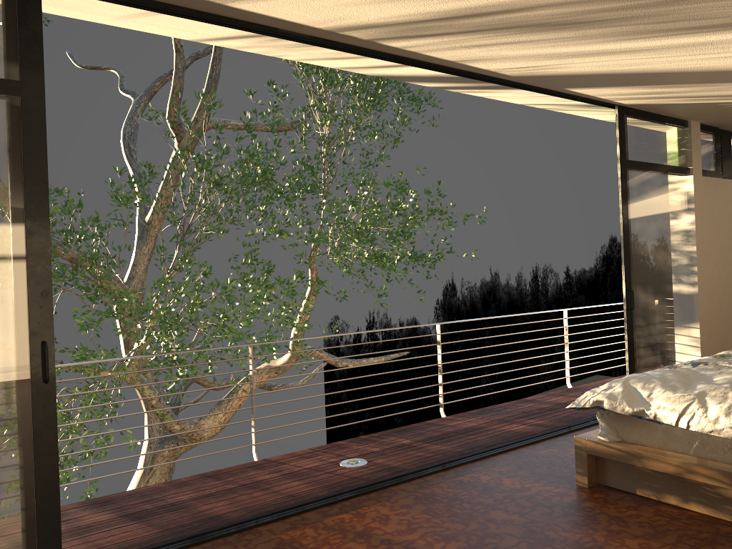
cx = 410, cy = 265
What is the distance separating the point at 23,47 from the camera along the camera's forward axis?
8.34ft

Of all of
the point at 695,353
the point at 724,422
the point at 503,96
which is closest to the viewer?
the point at 724,422

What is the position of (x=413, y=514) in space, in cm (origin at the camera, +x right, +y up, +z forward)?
(2, -125, 317)

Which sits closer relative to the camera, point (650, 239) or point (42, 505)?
point (42, 505)

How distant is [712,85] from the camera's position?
4.04m

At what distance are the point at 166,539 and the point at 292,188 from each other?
17.9ft

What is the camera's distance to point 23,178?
8.31 feet

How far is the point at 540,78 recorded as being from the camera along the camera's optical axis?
414cm

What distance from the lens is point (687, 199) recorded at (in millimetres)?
5697

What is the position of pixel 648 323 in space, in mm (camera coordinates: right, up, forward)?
(1976, -486, 5253)

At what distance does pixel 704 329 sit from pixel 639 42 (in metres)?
3.52

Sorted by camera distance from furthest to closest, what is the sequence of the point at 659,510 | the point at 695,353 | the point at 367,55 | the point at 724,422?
the point at 695,353 → the point at 367,55 → the point at 659,510 → the point at 724,422

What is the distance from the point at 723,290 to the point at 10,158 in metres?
5.77

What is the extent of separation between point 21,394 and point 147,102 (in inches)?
492

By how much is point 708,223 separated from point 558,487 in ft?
11.4

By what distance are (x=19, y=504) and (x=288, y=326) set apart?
5.10 metres

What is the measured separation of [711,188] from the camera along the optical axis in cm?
591

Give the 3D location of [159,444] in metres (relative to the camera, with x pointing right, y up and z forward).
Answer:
(-4.45, -3.18, 11.18)

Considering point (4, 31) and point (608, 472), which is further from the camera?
point (608, 472)

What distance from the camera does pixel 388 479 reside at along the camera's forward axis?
3677mm

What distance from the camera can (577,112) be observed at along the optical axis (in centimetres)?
578

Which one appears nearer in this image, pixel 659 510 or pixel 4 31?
pixel 4 31

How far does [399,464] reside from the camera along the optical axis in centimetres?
397
